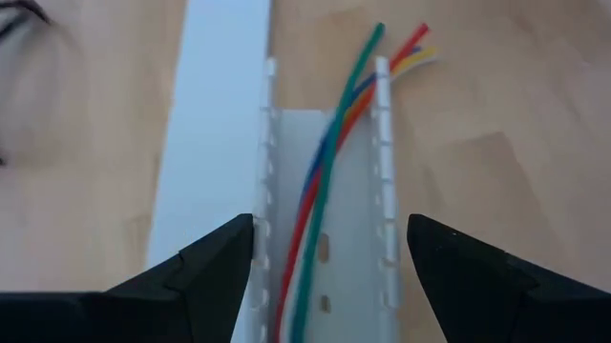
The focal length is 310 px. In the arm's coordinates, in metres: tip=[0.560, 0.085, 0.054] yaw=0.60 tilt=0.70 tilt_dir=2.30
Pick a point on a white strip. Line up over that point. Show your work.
White strip: at (206, 187)
Spot straight below the gripper: (338, 241)
Offset right in the picture ≈ -0.067 m
Offset up in the picture ≈ 0.029 m
Picture right, in the arm's axes = (cos(yaw), sin(yaw)) = (cos(0.60), sin(0.60)) = (0.825, 0.565)
Picture up, in the arm's axes = (-sin(yaw), cos(yaw)) = (-0.565, 0.825)
Move = offset right * picture right + offset up * picture up = -0.067 * (0.825, 0.565) + 0.029 * (-0.565, 0.825) = (-0.072, -0.014) m
Goal = tip + move = (0.560, 0.085) + (-0.072, -0.014) = (0.488, 0.071) m
Distance to move = sqrt((-0.072)^2 + (-0.014)^2) = 0.073 m
Already lined up (within 0.02 m)? 0.073 >= 0.02, so no
